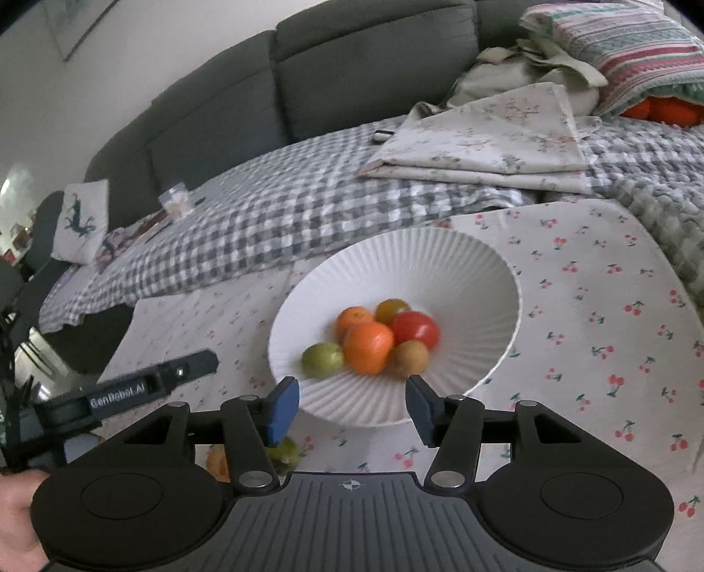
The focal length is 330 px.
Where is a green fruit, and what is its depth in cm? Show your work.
Position in the image: (322, 359)
Edge pixels: (316, 344), (327, 377)
Size in pixels = √((327 − 316)² + (377 − 344)²) = 35 px
Physical size ≈ 2.7 cm
Depth = focal length × physical size ÷ size in pixels = 330 × 2.7 ÷ 35 = 25.5 cm
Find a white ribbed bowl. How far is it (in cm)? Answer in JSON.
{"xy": [465, 263], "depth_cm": 28.5}
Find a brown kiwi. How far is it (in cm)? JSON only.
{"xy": [411, 359], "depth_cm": 22.4}
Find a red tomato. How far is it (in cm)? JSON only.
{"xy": [415, 329], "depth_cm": 24.7}
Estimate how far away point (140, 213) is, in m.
1.086
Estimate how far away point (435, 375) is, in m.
0.227
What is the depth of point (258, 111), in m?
0.839
